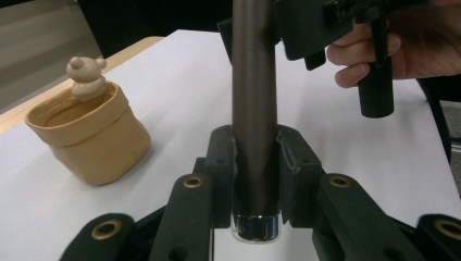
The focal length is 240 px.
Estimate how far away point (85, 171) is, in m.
0.21
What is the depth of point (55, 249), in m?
0.19
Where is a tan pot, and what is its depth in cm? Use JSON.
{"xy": [95, 135], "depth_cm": 19.8}
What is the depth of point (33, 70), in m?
1.25
